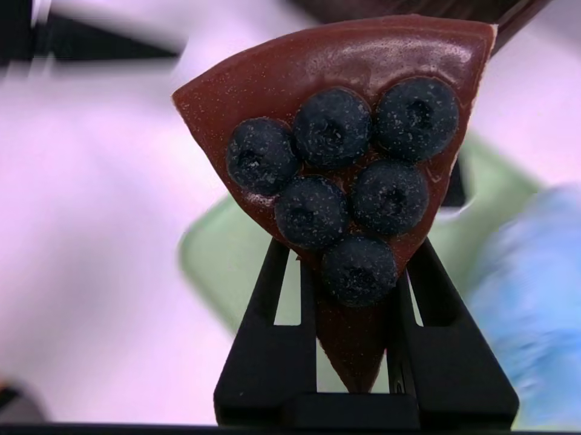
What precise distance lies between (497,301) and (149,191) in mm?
299

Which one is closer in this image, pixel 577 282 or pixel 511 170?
pixel 577 282

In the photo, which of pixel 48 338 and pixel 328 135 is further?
pixel 48 338

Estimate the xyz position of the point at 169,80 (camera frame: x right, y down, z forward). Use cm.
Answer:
(-12.7, -14.5, 42.0)

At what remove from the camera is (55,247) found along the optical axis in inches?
14.01

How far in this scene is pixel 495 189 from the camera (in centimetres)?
33.0

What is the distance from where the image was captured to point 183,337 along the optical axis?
312 millimetres

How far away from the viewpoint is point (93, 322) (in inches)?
12.78

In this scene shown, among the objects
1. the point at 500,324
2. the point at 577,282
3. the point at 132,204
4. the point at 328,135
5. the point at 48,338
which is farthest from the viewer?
the point at 132,204

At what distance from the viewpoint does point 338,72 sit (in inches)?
3.14

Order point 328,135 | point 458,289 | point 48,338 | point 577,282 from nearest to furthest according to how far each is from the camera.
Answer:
point 328,135 < point 577,282 < point 458,289 < point 48,338

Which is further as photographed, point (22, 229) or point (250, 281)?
point (22, 229)

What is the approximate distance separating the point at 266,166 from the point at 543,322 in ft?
0.618

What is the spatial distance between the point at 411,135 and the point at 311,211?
25 millimetres

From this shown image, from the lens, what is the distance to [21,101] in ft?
1.409

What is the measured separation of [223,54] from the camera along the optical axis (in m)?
0.427

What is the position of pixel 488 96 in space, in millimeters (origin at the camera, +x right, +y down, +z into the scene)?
(194, -118, 373)

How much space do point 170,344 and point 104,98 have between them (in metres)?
0.269

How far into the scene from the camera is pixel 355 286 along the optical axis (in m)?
0.087

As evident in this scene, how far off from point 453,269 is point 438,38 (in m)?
0.266

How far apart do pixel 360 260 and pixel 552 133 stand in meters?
0.360

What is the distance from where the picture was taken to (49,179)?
0.386m

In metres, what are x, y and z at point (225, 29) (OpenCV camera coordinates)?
(-0.072, -0.210, 0.442)
